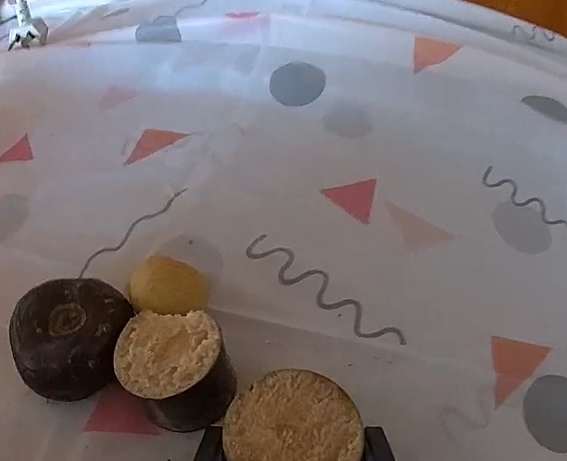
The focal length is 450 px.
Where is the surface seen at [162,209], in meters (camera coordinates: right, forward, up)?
(-0.051, 0.187, 0.010)

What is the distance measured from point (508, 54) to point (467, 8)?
0.193 feet

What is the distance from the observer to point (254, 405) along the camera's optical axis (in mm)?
102

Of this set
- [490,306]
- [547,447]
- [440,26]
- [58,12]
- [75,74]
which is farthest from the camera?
[58,12]

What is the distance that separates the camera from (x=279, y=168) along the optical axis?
7.97 inches

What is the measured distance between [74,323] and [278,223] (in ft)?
0.29

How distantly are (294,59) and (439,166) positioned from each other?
0.10 m

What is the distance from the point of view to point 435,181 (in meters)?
0.20

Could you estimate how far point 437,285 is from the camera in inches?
6.34

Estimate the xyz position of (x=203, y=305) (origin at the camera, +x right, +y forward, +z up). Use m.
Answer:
(-0.026, 0.141, -0.024)

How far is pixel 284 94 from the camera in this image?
236 mm

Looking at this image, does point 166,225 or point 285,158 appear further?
point 285,158

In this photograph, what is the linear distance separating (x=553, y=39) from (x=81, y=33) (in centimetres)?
37.0

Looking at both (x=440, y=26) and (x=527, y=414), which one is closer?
(x=527, y=414)

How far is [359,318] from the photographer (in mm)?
152

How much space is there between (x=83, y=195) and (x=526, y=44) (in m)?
0.31

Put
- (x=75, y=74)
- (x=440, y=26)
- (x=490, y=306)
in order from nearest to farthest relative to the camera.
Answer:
(x=490, y=306) < (x=75, y=74) < (x=440, y=26)

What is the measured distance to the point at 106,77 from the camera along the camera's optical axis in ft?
0.82

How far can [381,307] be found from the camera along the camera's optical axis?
15.5cm

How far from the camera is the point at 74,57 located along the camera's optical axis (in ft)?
0.83

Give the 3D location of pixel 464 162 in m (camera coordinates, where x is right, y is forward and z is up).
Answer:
(0.088, 0.207, 0.036)

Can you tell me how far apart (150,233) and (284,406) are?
0.10 metres

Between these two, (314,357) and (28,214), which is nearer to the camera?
(314,357)
